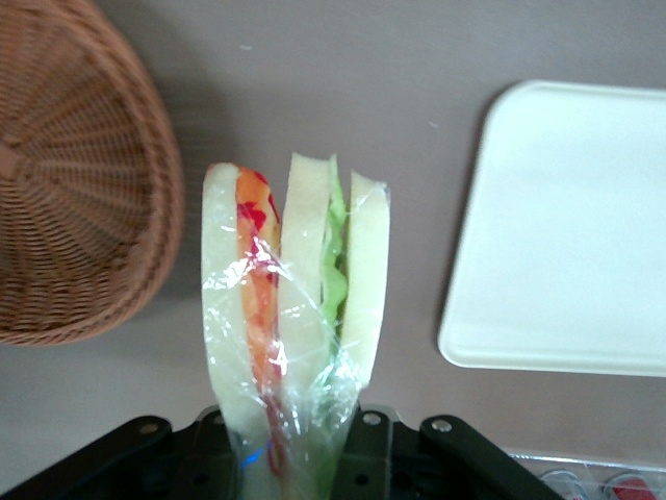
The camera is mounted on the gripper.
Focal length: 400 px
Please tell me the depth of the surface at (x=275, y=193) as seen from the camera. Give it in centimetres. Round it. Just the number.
33
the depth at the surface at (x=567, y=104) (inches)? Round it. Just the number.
12
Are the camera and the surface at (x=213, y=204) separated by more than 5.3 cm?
Yes
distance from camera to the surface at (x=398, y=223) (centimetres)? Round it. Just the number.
35
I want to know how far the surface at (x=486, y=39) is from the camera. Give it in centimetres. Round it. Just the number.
29
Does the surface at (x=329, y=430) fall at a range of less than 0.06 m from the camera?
No
